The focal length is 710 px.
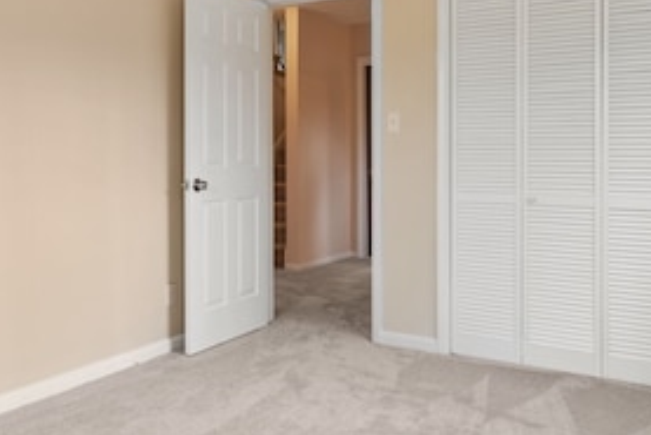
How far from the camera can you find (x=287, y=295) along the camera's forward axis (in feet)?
18.0

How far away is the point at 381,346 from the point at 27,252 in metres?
1.98

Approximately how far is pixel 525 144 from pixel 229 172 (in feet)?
5.34

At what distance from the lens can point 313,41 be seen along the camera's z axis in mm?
6839

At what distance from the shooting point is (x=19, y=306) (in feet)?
10.1

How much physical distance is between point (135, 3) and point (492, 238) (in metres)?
2.23

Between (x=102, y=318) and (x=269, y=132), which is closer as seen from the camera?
(x=102, y=318)

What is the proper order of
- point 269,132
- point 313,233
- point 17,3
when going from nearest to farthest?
1. point 17,3
2. point 269,132
3. point 313,233

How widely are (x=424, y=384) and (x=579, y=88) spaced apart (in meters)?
1.61

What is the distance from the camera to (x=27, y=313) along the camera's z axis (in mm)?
3122

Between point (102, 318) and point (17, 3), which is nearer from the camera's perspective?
point (17, 3)

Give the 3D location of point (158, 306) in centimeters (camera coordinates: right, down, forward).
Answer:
(-91, 47, 386)

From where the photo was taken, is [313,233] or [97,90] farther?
[313,233]

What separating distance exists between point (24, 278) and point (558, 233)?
2537mm

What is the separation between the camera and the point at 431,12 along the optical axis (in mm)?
3811

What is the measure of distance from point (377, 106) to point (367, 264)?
312cm

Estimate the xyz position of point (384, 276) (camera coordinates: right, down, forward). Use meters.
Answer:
(0.32, 0.32, 4.10)

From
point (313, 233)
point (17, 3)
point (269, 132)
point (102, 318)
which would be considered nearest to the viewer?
point (17, 3)

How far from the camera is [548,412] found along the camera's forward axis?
10.3 ft

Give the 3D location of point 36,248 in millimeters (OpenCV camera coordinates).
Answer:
(-1293, 129, 3136)

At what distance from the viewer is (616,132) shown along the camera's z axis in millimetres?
3434

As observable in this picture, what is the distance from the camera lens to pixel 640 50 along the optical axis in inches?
131

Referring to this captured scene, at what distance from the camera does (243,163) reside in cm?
419
